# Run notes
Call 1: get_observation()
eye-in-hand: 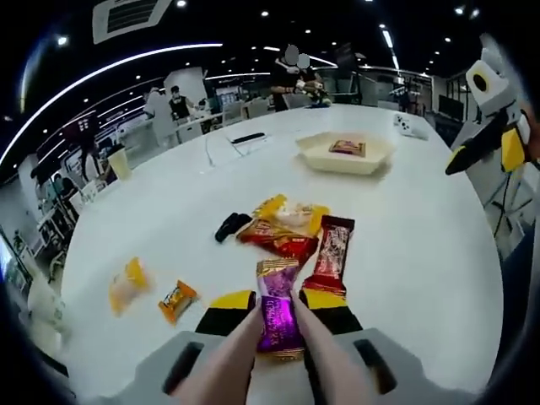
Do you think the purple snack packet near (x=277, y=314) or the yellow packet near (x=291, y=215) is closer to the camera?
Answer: purple snack packet
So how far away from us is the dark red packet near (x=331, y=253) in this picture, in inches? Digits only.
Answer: 5.9
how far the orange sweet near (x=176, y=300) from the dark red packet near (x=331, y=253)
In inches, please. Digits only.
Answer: 5.8
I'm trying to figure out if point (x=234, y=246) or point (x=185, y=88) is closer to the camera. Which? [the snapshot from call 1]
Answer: point (x=234, y=246)
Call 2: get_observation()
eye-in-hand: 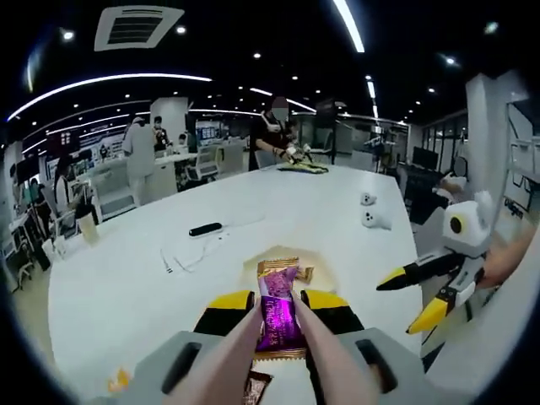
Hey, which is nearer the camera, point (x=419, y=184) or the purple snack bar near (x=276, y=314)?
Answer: purple snack bar near (x=276, y=314)
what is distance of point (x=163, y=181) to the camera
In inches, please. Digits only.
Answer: 92.5
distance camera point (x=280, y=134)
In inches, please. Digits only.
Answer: 63.9
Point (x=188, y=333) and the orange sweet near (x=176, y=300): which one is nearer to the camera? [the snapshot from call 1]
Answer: point (x=188, y=333)
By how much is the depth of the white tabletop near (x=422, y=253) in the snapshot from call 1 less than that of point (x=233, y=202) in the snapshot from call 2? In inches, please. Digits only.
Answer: 26.8
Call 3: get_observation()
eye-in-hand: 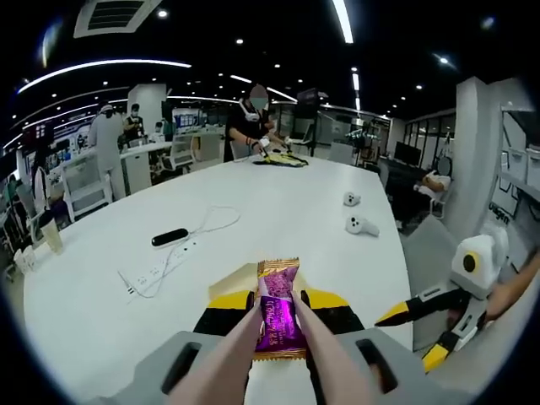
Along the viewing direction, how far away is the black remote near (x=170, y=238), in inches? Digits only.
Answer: 17.7
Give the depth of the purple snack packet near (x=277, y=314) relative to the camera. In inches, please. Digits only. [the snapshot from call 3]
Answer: 3.5
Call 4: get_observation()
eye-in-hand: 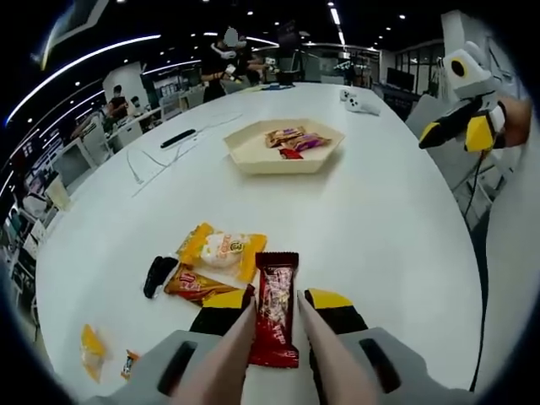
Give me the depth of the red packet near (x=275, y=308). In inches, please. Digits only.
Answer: 4.5
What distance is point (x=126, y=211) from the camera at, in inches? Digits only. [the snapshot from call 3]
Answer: 22.0
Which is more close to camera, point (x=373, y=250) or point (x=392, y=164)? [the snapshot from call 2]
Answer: point (x=373, y=250)
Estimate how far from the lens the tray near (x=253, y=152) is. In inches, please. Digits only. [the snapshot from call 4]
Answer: 12.4
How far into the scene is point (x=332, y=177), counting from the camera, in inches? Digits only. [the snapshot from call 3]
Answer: 46.8
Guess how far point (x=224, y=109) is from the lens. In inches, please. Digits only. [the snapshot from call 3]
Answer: 187.9
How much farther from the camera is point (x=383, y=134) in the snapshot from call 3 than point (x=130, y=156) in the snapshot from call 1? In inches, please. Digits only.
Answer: 140.5
